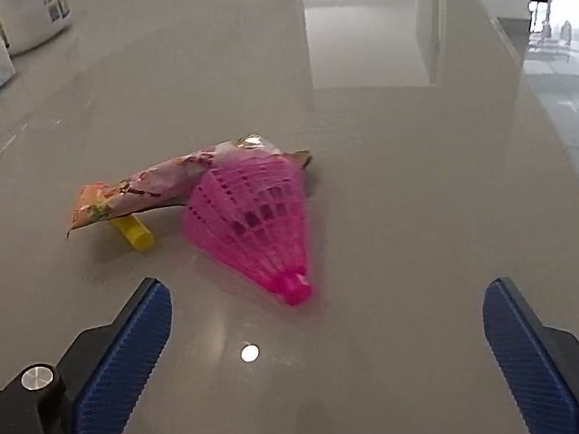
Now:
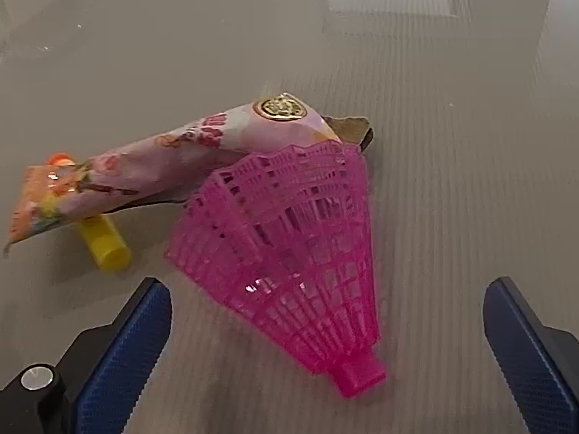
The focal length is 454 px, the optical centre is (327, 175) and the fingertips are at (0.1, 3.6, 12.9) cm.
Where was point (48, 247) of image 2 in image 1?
[97, 235]
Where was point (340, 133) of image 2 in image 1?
[288, 158]
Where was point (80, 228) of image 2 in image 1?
[118, 223]
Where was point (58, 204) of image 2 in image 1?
[107, 202]
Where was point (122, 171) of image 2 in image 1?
[150, 181]
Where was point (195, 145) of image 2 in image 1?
[196, 164]
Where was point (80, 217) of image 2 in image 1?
[120, 213]
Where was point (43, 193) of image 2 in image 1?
[95, 198]
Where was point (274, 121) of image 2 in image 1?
[244, 148]
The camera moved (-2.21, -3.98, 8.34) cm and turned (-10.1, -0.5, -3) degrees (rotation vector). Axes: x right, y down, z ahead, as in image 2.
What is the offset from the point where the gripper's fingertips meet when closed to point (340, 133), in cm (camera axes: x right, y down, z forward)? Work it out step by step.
Same point in image 1: (288, 158)
Lens distortion: small
With the camera's turn undone = (288, 158) rotated by (10.1, 0.5, 3) degrees = (294, 75)
Parallax in y = 75 - 133 = -58 px
Pixels from centre = 75 - 175 = -100 px
Depth = (focal length × move down - pixels from centre × move ahead) / parallax = (454 × (-3.98) - (-100) × 8.34) / (-58) = (-1806.92 - (-834)) / (-58) = -972.92 / (-58) = 16.8 cm
Right of the camera = (x - centre x) × depth / focal length = (340 - 327) × 16.8 / 454 = 0.5 cm
Down from the camera = (y - centre y) × depth / focal length = (133 - 175) × 16.8 / 454 = -1.6 cm
From the fingertips = (right, down, depth) - fingertips = (0.5, -1.6, 16.8) - (0.1, 3.6, 12.9) = (0.4, -5.2, 3.9) cm
Between the fingers? no
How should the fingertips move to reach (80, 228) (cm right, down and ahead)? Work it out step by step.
Same point in image 1: (118, 223)
Lens distortion: large, but it mostly cancels out here
With the camera's turn undone = (118, 223) rotated by (10.1, 0.5, 3) degrees = (123, 132)
Parallax in y = 132 - 228 = -96 px
Pixels from centre = 132 - 175 = -43 px
Depth = (focal length × move down - pixels from centre × move ahead) / parallax = (454 × (-3.98) - (-43) × 8.34) / (-96) = (-1806.92 - (-358.62)) / (-96) = -1448.3 / (-96) = 15.1 cm
Right of the camera ≈ -9.3 cm
Down from the camera ≈ 2.0 cm
From the fingertips = (right, down, depth) - fingertips = (-9.3, 2.0, 15.1) - (0.1, 3.6, 12.9) = (-9.4, -1.6, 2.2) cm
Between the fingers? no
